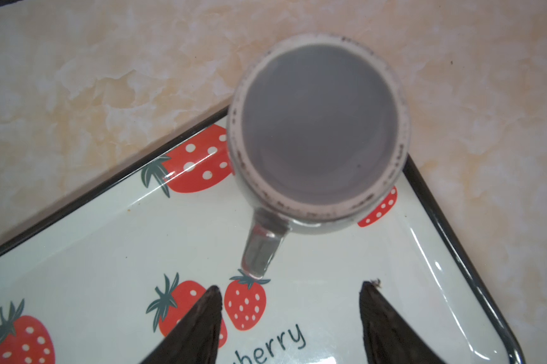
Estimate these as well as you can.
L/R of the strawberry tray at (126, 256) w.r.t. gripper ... left
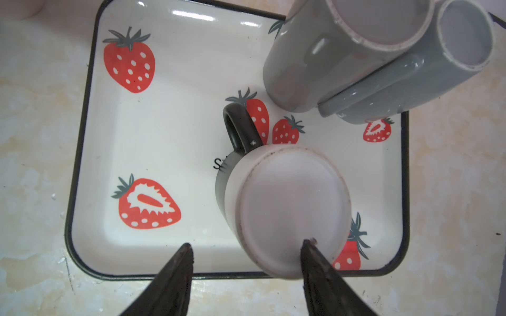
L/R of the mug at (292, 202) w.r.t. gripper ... right
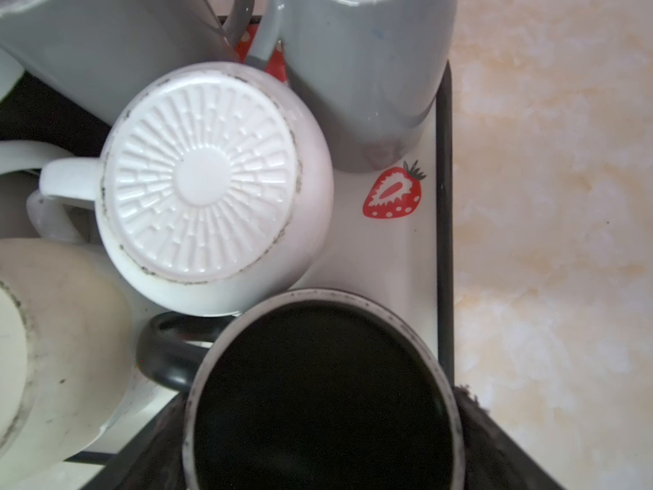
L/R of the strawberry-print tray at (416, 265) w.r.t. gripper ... right
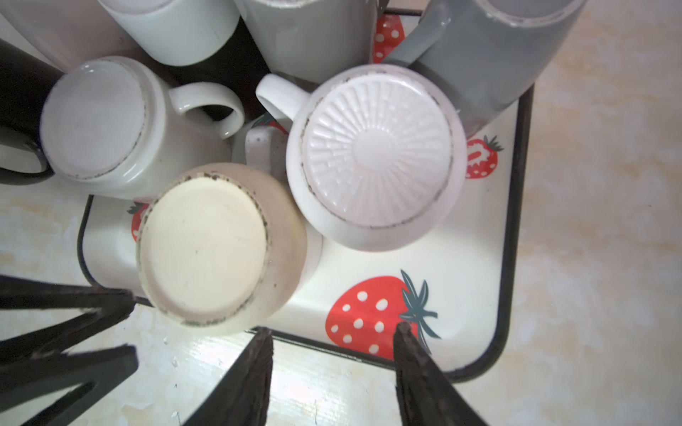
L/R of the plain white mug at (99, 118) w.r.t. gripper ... left
